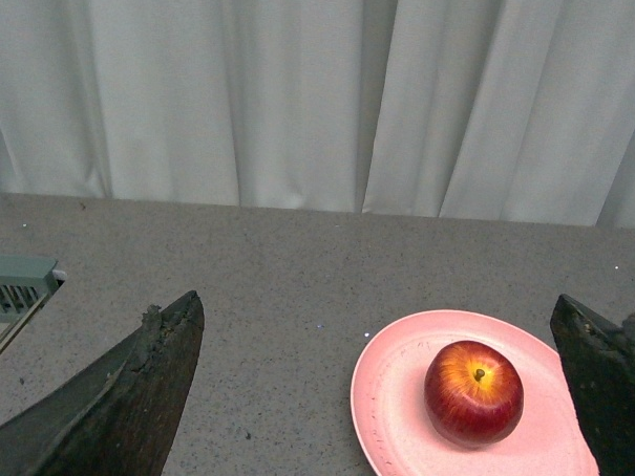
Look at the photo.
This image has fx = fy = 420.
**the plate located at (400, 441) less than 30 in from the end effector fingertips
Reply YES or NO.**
YES

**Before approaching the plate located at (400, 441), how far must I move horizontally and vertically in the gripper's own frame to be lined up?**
right 1.8 in; down 10.7 in

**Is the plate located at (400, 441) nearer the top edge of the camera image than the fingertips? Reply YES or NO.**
NO

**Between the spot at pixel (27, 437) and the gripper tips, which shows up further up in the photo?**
the gripper tips

